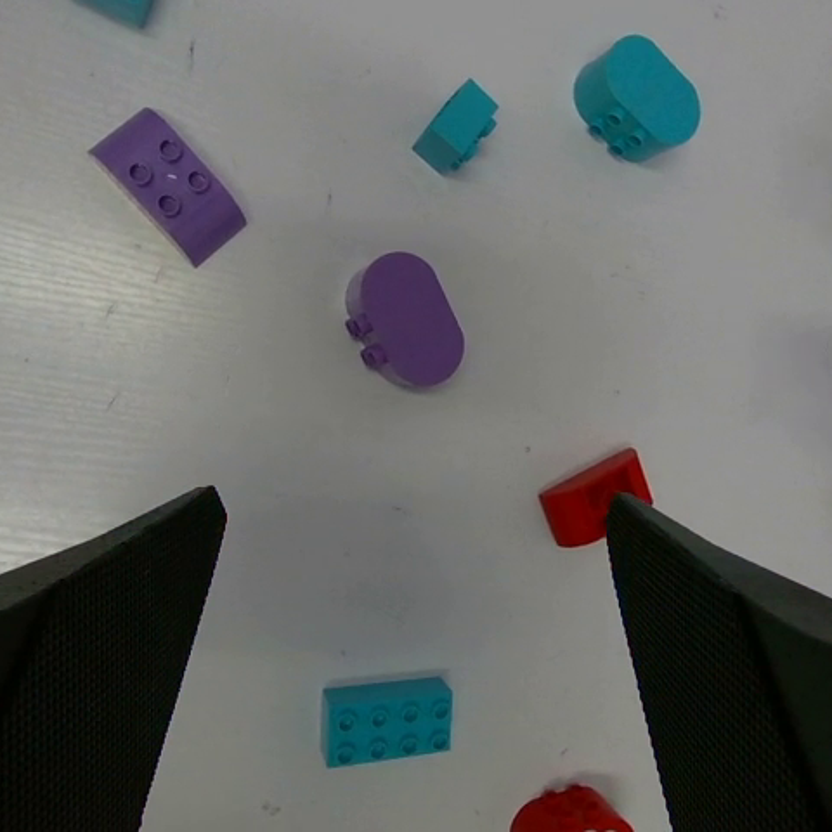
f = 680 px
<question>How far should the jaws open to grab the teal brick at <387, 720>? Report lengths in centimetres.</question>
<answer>3.7 centimetres.</answer>
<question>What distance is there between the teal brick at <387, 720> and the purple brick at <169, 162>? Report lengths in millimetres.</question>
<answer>269 millimetres.</answer>
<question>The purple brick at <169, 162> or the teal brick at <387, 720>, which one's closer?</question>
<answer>The purple brick.</answer>
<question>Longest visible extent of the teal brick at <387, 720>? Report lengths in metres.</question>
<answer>0.064 metres.</answer>
